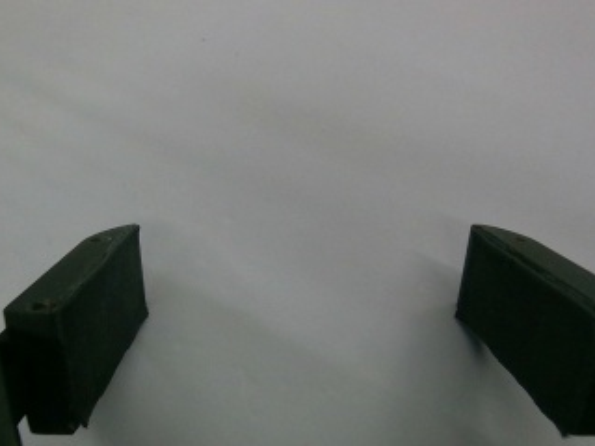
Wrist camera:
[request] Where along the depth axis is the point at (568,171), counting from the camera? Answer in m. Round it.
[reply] about 0.13 meters
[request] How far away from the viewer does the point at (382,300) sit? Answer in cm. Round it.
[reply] about 11 centimeters
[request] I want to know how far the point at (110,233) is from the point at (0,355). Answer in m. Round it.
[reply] about 0.03 meters
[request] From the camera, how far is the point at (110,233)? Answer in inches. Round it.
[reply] about 3 inches
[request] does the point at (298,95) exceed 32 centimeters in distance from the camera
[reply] no
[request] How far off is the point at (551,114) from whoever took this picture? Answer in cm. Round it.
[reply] about 14 centimeters
